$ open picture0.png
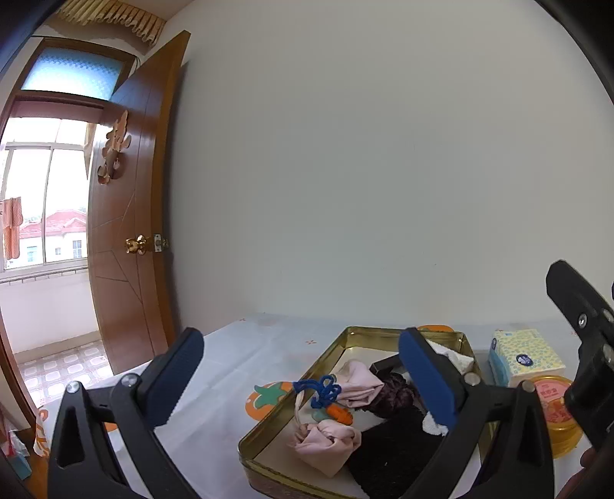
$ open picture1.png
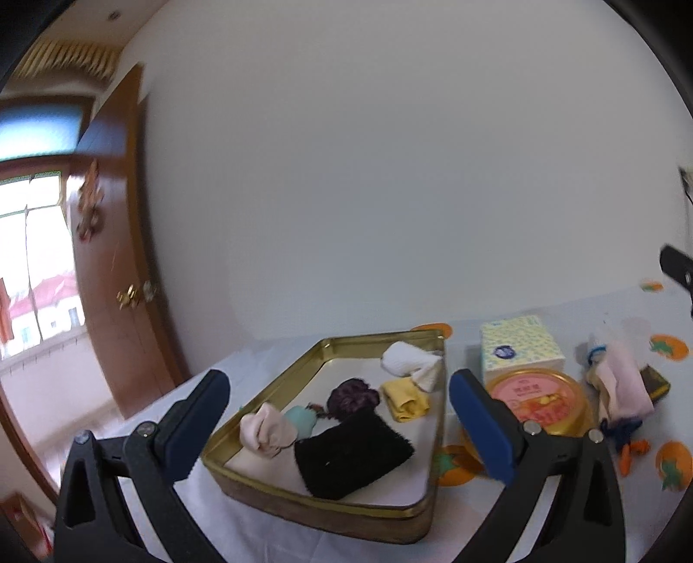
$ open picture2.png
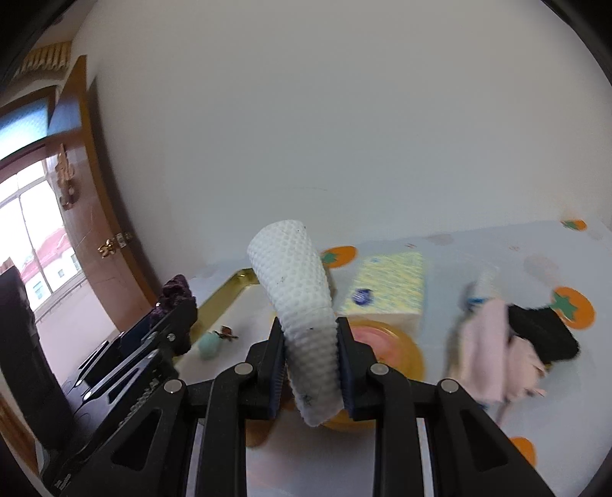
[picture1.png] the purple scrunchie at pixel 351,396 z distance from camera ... 0.274 metres
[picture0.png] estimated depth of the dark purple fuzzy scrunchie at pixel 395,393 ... 0.209 metres
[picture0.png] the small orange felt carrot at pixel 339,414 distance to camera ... 0.182 metres
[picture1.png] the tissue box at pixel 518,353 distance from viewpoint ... 0.222 metres
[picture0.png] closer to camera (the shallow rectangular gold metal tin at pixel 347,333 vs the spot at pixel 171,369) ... the spot at pixel 171,369
